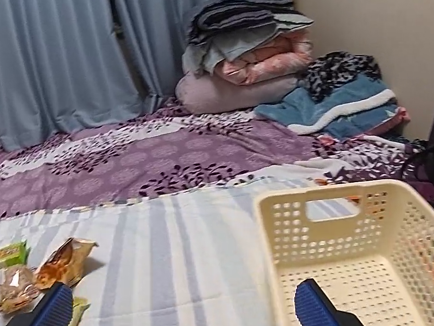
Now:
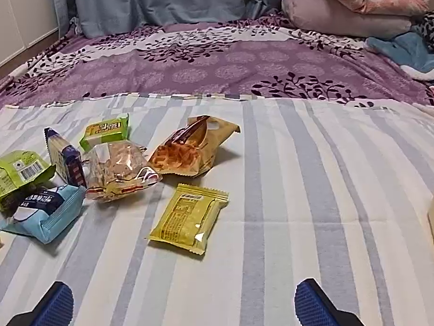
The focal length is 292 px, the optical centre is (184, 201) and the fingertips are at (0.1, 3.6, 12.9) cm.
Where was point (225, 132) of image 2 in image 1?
[86, 249]
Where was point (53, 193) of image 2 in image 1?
out of view
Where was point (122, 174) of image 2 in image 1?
[14, 292]
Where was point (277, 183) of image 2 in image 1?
[128, 282]
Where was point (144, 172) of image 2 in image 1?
[28, 290]
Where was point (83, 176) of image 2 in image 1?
out of view
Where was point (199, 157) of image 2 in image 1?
[69, 272]
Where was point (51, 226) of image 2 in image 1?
out of view
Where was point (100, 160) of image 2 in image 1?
out of view
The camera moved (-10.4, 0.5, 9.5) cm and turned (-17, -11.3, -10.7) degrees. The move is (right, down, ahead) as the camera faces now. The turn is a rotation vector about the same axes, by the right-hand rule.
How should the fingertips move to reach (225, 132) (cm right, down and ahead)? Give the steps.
In image 1: (86, 249)
Lens distortion: too large to triangulate
Estimated depth ≈ 31.9 cm
Right of the camera ≈ 4.7 cm
Down from the camera ≈ -7.7 cm
From the fingertips = (right, down, depth) - fingertips = (4.7, -7.7, 31.9) - (0.1, 3.6, 12.9) = (4.6, -11.3, 19.0) cm
Between the fingers? no
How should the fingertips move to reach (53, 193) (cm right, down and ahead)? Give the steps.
In image 1: out of view, so can't triangulate
Estimated depth ≈ 28.2 cm
Right of the camera ≈ -13.6 cm
Down from the camera ≈ -0.8 cm
From the fingertips = (right, down, depth) - fingertips = (-13.6, -0.8, 28.2) - (0.1, 3.6, 12.9) = (-13.7, -4.4, 15.3) cm
Between the fingers? no
